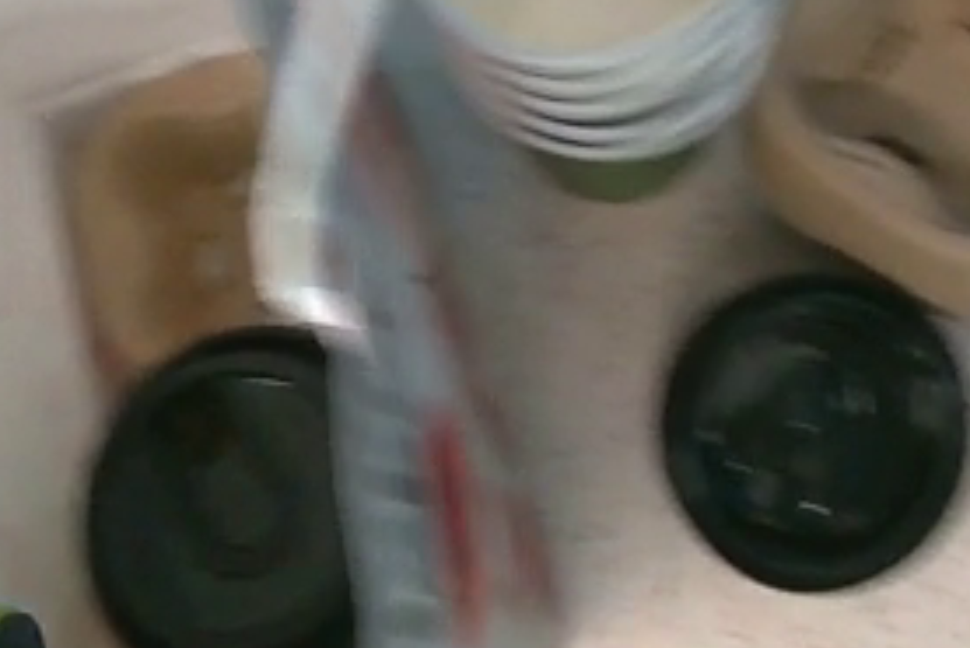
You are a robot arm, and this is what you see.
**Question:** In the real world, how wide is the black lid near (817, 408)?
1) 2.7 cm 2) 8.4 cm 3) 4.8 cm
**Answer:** 2)

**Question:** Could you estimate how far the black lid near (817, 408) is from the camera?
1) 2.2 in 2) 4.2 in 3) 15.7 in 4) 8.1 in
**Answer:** 3)

